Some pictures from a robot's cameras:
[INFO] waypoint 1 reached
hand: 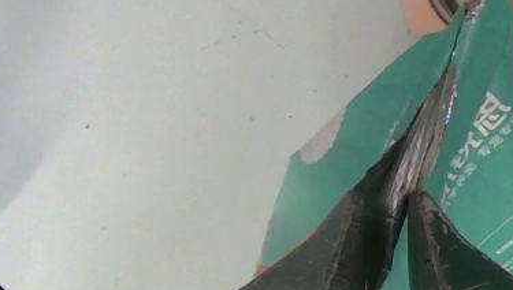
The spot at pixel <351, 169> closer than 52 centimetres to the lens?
Yes.

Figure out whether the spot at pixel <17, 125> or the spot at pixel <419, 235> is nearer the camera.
The spot at pixel <419, 235>.

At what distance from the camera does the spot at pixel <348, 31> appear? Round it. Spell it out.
Forty-nine centimetres.

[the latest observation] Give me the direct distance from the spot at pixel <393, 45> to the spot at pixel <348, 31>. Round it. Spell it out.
Four centimetres.

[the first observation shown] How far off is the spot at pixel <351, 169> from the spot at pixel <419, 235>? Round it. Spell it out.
Thirteen centimetres.

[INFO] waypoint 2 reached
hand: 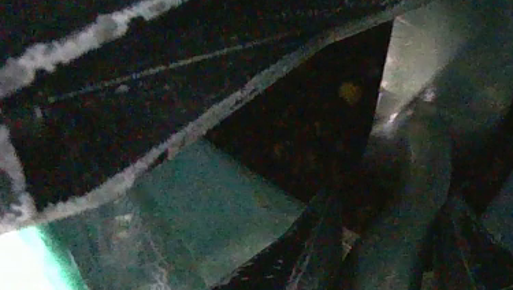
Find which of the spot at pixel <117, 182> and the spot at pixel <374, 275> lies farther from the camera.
The spot at pixel <374, 275>.

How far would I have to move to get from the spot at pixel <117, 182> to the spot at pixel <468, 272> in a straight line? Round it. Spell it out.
Five centimetres.

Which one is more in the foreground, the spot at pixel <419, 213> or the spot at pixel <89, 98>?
The spot at pixel <89, 98>.

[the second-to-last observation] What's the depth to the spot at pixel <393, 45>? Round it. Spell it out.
Forty-eight centimetres.

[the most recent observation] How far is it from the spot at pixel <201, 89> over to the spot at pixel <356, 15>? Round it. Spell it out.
Three centimetres.

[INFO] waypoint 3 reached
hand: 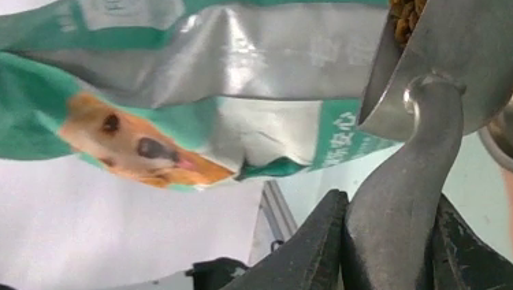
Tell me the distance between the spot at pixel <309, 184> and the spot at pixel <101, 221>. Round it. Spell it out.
Thirty-nine centimetres.

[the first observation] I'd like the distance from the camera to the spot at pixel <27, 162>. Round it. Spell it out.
Fifty-six centimetres.

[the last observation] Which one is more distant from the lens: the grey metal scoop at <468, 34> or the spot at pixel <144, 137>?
The spot at pixel <144, 137>.

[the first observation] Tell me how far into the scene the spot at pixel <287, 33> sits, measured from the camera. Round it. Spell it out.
Fifty centimetres.

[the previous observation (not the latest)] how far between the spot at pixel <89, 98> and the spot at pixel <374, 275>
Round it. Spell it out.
Six centimetres.

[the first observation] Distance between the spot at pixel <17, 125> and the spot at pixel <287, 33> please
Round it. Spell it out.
Twenty-five centimetres.

